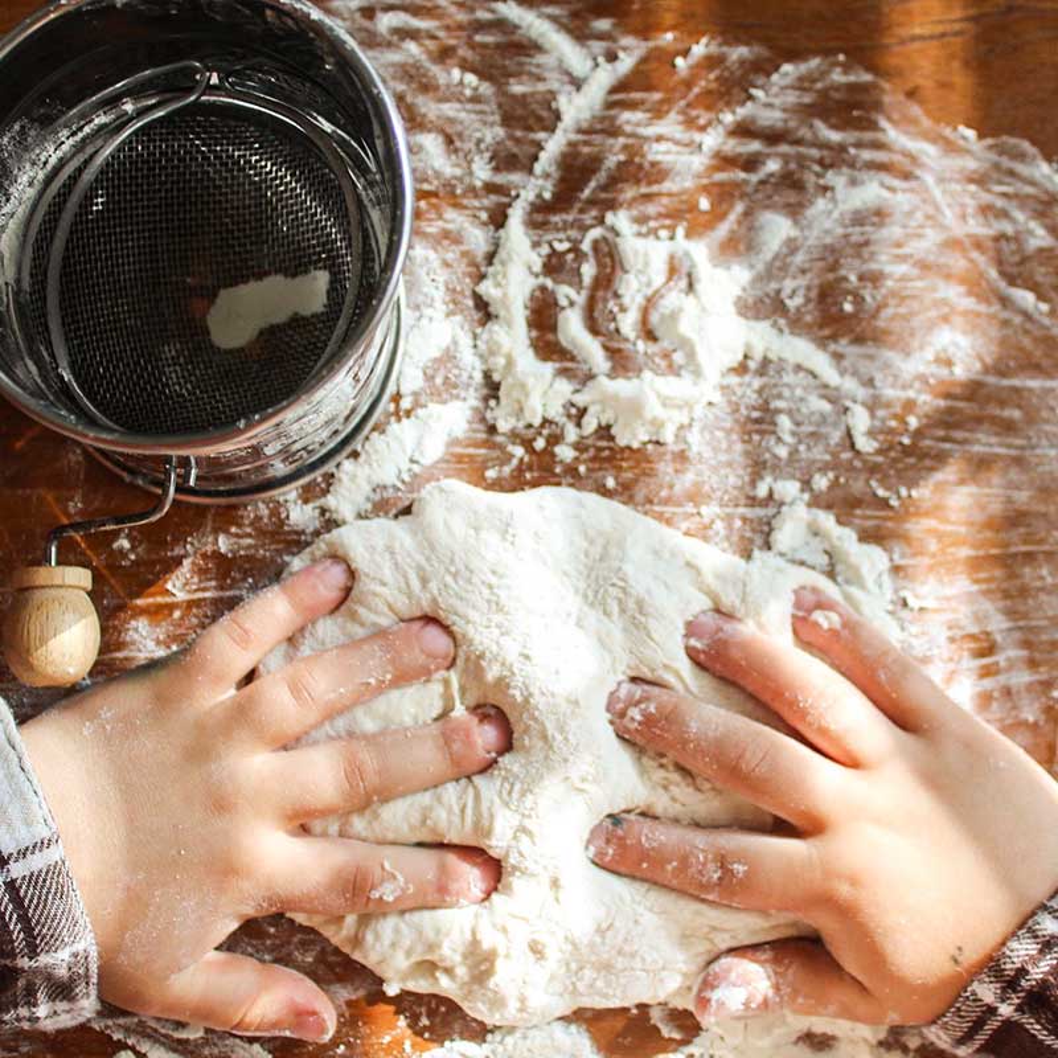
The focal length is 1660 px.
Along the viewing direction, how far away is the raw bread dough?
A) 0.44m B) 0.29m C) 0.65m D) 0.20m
A) 0.44m
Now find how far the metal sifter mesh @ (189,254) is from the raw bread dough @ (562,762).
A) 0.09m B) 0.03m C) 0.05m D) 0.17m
D) 0.17m
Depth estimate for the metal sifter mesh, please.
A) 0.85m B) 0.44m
B) 0.44m
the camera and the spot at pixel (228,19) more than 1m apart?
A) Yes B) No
B) No
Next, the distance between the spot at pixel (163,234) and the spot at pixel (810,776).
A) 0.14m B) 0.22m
B) 0.22m
